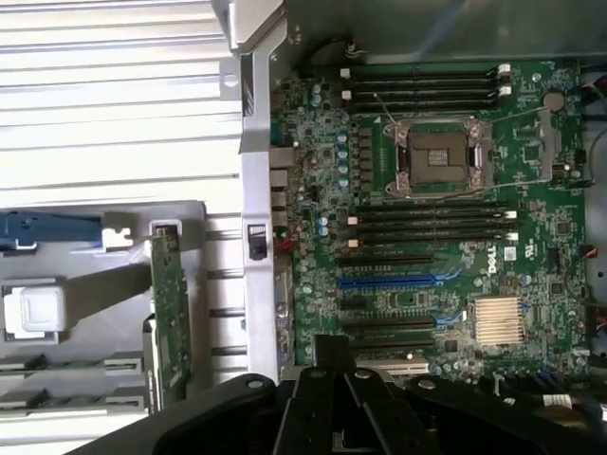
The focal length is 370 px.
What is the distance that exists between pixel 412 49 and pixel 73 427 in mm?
502

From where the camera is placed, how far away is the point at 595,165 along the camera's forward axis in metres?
0.355

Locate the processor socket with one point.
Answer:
[431, 157]

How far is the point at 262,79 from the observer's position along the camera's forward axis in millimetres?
223

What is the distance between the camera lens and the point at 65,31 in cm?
37.9

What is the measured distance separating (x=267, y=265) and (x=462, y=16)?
0.240m

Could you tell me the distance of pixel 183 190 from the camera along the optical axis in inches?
15.00

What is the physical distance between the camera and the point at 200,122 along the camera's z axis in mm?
380

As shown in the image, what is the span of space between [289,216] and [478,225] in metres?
0.180

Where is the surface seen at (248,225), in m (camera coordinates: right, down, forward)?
(-0.030, -0.004, 0.208)

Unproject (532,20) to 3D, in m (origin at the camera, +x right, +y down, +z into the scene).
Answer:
(0.177, -0.163, 0.284)

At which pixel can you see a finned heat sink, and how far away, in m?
[496, 318], 0.350 m

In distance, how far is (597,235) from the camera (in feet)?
1.170

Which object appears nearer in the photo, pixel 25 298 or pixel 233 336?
pixel 25 298

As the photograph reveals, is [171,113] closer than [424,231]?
No

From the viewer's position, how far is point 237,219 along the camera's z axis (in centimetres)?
38.1

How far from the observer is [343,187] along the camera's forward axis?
358 mm

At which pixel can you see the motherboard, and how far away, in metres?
(416, 285), 0.360 metres

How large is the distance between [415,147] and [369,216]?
80 mm
